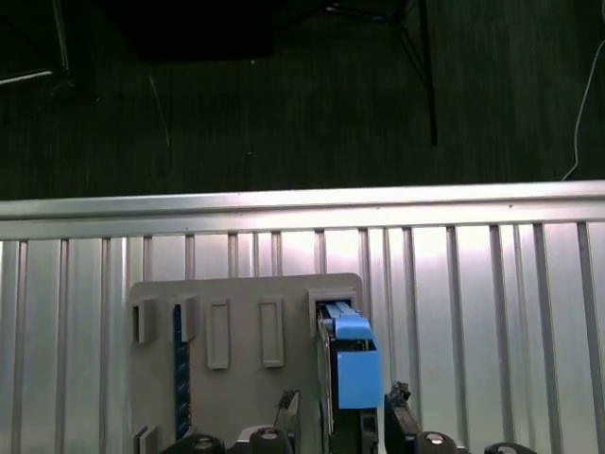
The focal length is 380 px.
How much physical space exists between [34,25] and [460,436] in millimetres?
1491

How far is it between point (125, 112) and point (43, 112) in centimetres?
25.9

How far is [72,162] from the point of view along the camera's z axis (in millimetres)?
1120

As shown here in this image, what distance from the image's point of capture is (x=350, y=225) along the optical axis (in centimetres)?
33.6

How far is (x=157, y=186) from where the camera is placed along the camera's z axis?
110.2 cm

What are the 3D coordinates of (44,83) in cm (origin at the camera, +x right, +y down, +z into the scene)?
(-79.5, -45.5, 114.1)

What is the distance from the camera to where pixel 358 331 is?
0.187 m

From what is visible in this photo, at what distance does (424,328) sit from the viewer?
33.1cm

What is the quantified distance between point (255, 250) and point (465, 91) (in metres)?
1.022

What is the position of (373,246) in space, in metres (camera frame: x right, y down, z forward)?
(0.064, 0.014, 0.335)

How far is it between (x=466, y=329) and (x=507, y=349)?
40 mm

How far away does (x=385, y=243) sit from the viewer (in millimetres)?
337

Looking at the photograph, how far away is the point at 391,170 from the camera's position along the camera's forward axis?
1.083 metres

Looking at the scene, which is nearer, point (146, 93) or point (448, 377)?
point (448, 377)

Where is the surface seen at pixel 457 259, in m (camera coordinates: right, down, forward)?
(0.139, 0.026, 0.335)

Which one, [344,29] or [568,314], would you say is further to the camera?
[344,29]

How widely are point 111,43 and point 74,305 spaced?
110.7 cm

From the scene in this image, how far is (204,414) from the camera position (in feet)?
1.050

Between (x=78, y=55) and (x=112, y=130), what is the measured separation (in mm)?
265

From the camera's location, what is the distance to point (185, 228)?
0.335 metres

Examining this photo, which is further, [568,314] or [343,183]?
[343,183]
